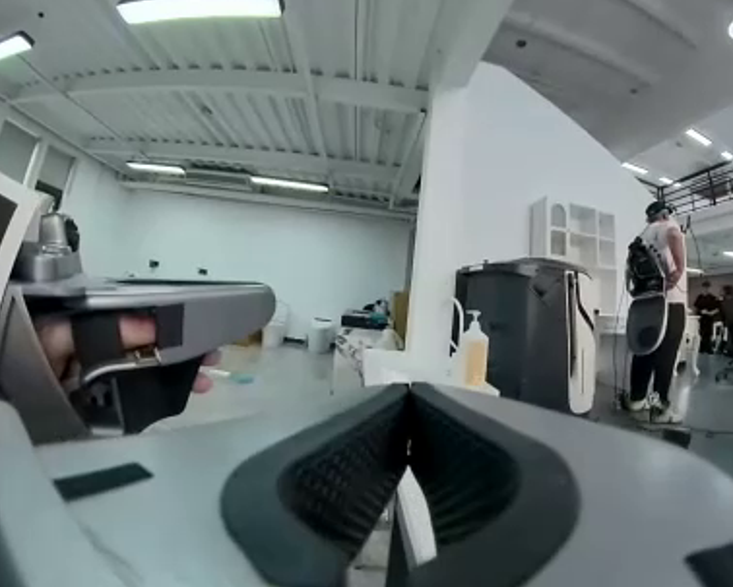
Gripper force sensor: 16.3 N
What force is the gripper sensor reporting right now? The gripper force sensor reads 16.3 N.
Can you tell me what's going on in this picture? A wide-angle view past a dark gripper shows a hand holding a grey device, a white-walled workspace with furniture, and a person wearing a backpack standing on the right.
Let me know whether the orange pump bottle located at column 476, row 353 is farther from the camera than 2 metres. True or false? False
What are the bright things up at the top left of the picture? They are ceiling lights.
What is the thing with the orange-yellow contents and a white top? It is a pump bottle.
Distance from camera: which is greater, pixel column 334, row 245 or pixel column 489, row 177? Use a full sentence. When pixel column 334, row 245 and pixel column 489, row 177 are compared by camera distance, the farther is pixel column 334, row 245.
